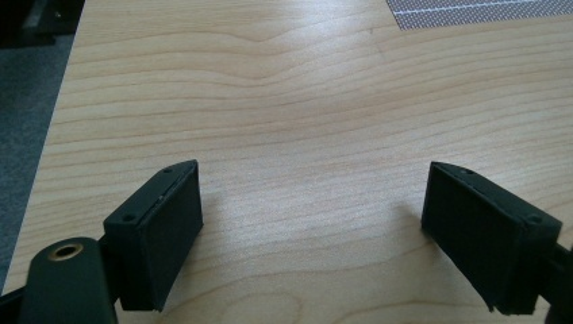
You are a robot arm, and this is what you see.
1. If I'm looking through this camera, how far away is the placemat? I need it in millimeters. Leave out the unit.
156
